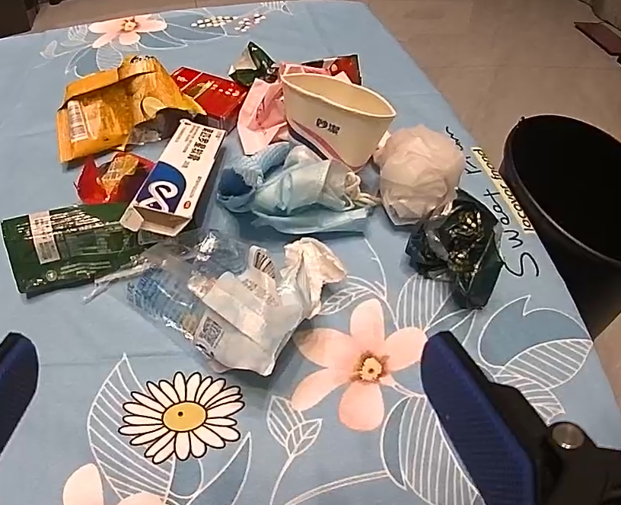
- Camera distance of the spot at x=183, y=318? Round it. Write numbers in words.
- twenty-eight centimetres
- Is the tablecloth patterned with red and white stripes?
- No, the tablecloth has a floral pattern on a blue background.
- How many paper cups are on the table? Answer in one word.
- One
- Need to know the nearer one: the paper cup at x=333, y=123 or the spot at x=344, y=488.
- the spot at x=344, y=488
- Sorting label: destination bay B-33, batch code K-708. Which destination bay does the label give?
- Bay B-33
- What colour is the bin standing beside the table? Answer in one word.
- Black
